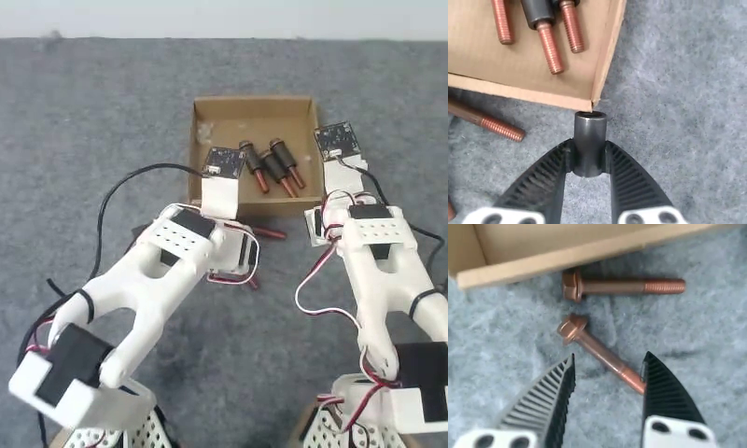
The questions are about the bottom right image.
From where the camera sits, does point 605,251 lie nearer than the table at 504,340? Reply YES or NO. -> YES
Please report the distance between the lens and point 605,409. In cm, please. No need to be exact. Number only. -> 15
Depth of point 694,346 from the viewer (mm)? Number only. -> 157
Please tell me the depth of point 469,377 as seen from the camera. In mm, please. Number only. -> 142
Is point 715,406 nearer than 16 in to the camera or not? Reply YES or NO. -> YES
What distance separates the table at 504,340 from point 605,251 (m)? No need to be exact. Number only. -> 0.09
